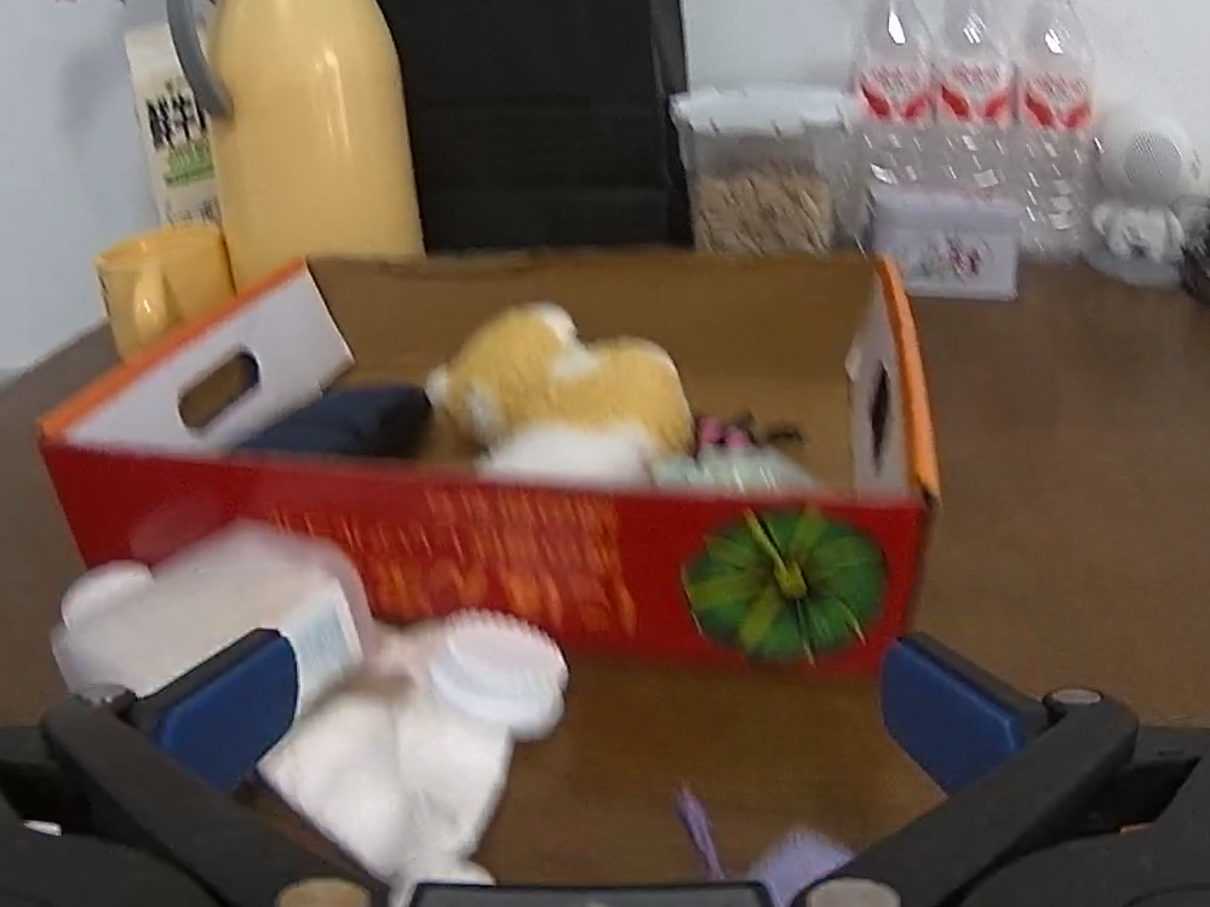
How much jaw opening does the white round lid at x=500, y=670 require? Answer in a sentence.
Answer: The estimated width of the white round lid at x=500, y=670 is 4.0 cm.
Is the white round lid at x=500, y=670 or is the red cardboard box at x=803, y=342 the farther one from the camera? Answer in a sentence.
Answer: Between the white round lid at x=500, y=670 and the red cardboard box at x=803, y=342, the more distant from the lens is the red cardboard box.
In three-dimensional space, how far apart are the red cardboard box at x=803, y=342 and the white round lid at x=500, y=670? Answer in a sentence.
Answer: The distance separating the red cardboard box at x=803, y=342 and the white round lid at x=500, y=670 is roughly 26.7 cm.
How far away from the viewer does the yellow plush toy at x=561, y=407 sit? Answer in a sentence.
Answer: Looking through the camera, the yellow plush toy at x=561, y=407 is about 32.0 cm away.
